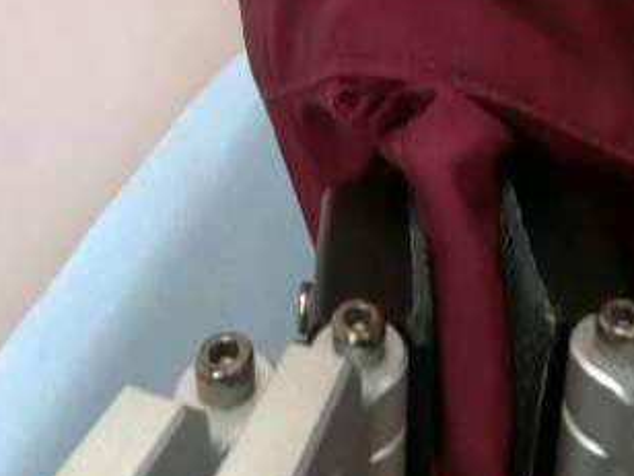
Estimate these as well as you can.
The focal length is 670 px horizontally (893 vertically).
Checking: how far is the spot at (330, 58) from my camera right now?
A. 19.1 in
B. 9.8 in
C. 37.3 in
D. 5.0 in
D
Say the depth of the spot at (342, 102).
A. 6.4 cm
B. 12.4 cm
B
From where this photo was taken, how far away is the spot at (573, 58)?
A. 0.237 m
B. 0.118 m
B
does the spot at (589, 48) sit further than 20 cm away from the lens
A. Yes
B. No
B
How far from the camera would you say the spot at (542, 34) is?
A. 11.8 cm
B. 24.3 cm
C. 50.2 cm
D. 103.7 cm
A
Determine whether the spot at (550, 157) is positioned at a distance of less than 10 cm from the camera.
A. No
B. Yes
A
